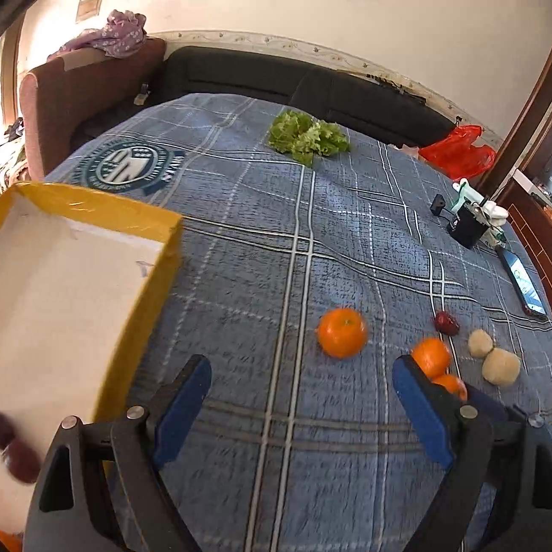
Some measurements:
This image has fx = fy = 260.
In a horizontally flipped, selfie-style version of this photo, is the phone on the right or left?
left
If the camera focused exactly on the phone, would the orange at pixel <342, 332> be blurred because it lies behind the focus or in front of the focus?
in front of the focus
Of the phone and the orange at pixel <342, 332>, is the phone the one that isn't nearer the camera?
yes
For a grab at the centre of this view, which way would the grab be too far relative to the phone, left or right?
left
